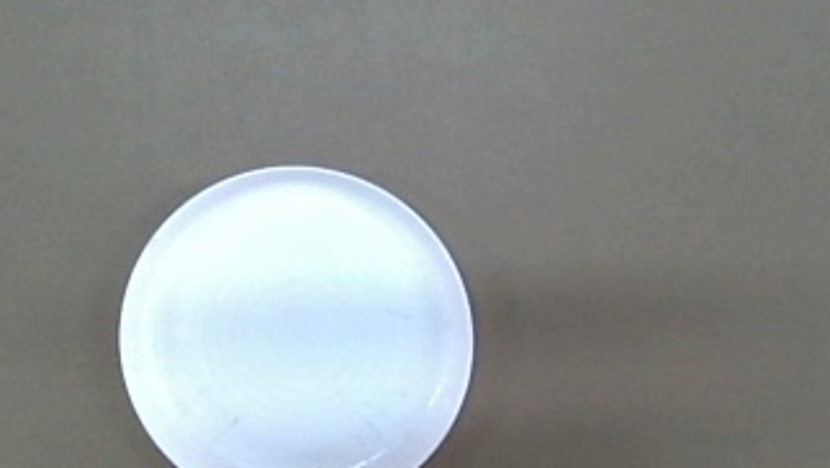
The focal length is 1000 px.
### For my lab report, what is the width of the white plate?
187 millimeters

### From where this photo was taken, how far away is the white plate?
534 millimeters

